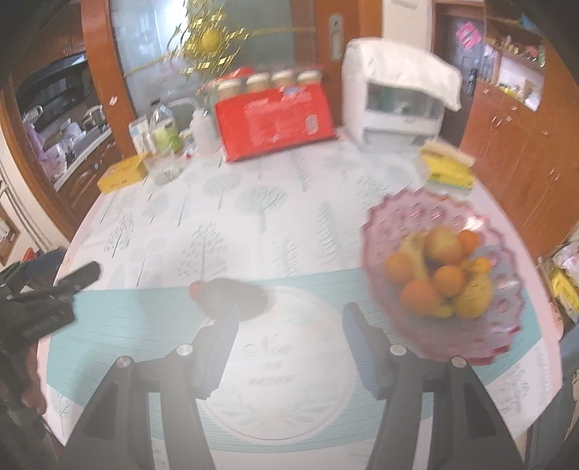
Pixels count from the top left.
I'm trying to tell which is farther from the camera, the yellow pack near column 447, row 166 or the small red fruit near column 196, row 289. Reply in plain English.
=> I'd go with the yellow pack.
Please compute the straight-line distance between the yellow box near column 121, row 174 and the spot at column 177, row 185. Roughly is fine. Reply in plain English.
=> 232 mm or so.
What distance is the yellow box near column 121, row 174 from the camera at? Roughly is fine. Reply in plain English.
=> Estimated at 481 mm.
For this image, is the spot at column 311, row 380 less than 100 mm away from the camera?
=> nope
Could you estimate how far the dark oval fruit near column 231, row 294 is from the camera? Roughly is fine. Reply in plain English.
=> The depth is 240 mm.
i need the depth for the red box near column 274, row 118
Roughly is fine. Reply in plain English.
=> Somewhere near 450 mm.
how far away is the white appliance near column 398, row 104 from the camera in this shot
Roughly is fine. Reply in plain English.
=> The camera is 404 mm from the white appliance near column 398, row 104.
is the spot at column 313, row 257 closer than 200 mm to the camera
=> nope
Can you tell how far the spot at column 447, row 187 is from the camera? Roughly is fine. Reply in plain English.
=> It's 401 mm away.
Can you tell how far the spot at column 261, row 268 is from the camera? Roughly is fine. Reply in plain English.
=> Close to 318 mm.
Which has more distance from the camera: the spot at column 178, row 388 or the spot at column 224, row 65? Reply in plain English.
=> The spot at column 224, row 65, by depth.
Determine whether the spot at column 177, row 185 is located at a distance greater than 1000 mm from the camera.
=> nope
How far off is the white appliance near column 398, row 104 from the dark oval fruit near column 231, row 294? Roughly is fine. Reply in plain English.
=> roughly 544 mm
